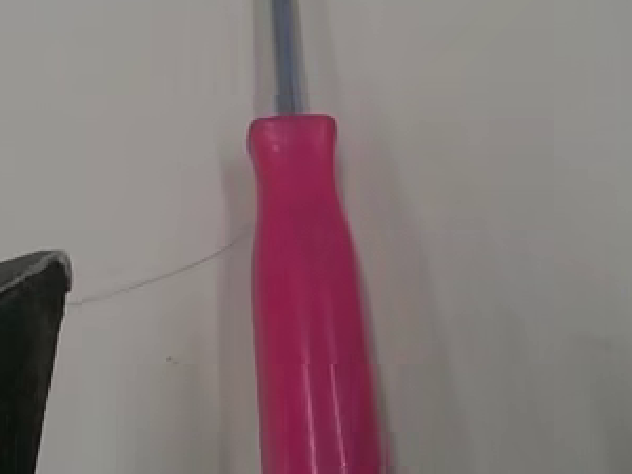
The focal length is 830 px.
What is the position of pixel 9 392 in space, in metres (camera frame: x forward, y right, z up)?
(0.079, -0.029, -0.015)

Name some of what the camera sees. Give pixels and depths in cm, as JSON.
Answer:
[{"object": "screwdriver", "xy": [306, 386], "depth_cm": 13.7}]

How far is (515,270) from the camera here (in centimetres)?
16.5

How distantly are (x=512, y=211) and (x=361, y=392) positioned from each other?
55mm

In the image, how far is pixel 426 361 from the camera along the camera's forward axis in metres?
0.158

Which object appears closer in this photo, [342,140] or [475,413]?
[475,413]

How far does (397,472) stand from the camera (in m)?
0.151

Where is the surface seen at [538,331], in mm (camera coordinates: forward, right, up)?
(160, 42, -18)

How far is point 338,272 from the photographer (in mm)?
146

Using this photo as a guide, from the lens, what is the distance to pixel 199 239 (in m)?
0.166

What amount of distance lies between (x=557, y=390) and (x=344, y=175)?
5.9cm

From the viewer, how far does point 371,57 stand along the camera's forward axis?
18.3 cm

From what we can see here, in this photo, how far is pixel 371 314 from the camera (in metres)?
0.162

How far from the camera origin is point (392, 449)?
152mm

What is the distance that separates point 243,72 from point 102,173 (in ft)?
0.125

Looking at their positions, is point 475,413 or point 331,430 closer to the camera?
point 331,430

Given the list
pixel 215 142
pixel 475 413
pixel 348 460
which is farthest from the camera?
pixel 215 142

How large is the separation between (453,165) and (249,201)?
43 millimetres
